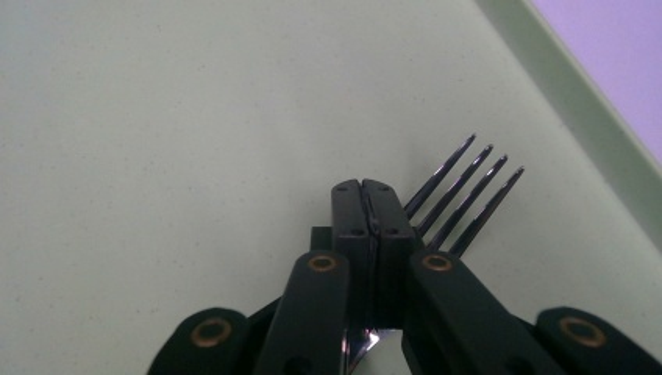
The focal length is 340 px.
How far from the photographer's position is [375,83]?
132 millimetres

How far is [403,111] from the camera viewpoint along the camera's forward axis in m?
0.13

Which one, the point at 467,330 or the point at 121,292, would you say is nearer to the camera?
the point at 467,330

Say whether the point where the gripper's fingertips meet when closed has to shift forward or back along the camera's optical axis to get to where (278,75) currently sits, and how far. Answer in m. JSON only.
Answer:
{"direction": "forward", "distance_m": 0.020}

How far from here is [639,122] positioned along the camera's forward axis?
0.13 metres

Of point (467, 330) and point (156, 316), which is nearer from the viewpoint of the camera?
point (467, 330)

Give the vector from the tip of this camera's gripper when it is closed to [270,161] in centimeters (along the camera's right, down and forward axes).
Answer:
(-3.0, -1.6, 1.0)

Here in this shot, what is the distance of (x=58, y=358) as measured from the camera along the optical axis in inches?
4.11

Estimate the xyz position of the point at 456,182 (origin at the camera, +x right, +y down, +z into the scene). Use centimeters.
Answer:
(4.5, -0.2, 12.1)

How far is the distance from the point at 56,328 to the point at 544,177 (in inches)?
6.73

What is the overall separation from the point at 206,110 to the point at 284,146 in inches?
1.32

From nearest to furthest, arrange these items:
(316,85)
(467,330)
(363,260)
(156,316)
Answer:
(467,330), (363,260), (156,316), (316,85)

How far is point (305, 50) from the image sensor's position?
0.14 metres

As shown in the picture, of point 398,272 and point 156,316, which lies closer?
point 398,272

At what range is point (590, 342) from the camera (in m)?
0.05

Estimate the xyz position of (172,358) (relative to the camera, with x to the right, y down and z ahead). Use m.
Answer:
(-0.024, 0.026, 0.052)

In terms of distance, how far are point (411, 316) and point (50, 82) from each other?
0.508 ft

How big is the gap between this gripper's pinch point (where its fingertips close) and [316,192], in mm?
16

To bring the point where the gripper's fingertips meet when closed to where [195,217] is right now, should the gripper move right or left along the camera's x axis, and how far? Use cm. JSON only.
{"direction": "left", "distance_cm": 5.5}

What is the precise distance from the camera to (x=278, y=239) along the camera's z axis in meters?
0.12

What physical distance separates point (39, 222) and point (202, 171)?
0.06 meters

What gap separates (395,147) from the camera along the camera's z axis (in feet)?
0.41

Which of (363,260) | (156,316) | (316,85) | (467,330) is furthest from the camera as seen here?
(316,85)

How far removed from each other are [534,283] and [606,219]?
0.117 feet

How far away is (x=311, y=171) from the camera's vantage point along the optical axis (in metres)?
0.12

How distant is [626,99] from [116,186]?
0.20 m

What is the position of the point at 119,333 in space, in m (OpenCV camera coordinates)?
(-0.067, 0.046, 0.107)
